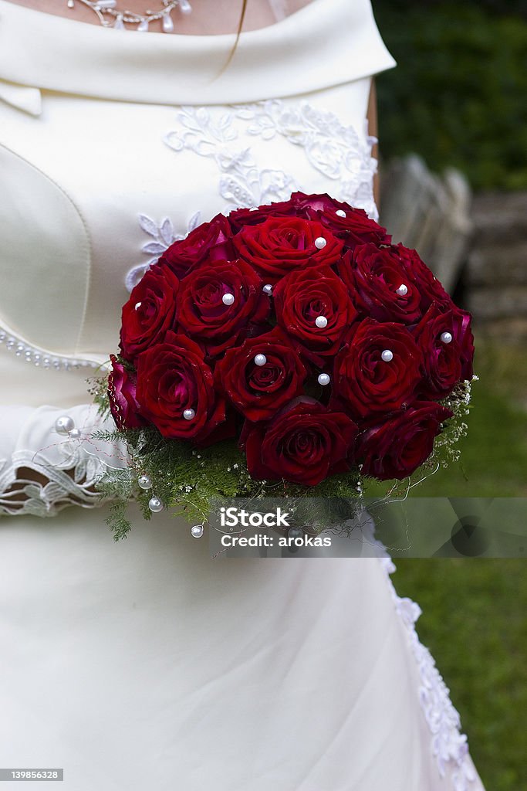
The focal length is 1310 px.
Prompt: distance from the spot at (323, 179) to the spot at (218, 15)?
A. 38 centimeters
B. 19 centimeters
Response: B.

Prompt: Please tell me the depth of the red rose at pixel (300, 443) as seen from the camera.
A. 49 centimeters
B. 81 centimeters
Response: B.

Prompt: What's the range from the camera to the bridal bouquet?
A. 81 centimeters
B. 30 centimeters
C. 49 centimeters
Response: A.

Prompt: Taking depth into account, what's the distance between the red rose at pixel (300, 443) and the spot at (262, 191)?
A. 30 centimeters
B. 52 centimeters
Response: A.

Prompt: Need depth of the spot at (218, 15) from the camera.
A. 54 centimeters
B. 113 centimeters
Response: B.

